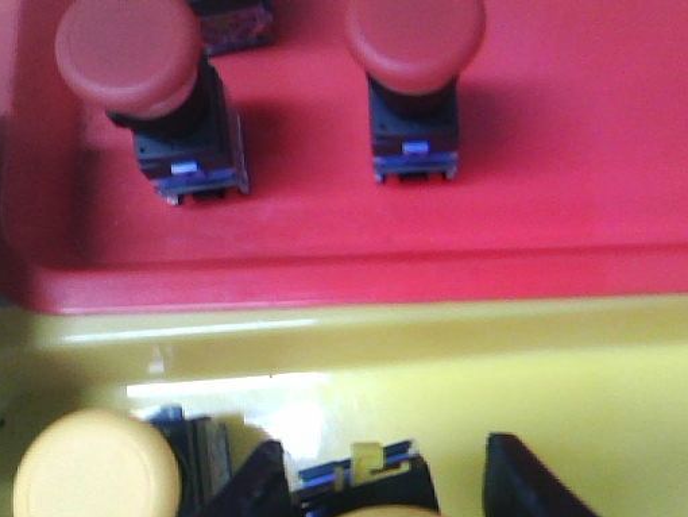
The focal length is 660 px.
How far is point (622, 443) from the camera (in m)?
0.233
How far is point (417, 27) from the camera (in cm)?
17.9
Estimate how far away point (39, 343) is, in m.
0.212
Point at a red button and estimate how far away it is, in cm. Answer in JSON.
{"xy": [412, 43], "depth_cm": 17.8}
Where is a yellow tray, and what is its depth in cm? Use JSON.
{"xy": [667, 405], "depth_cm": 23.5}
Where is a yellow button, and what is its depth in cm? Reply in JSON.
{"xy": [97, 478], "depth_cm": 15.8}
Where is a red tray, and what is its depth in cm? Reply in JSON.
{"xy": [640, 134], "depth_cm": 25.3}
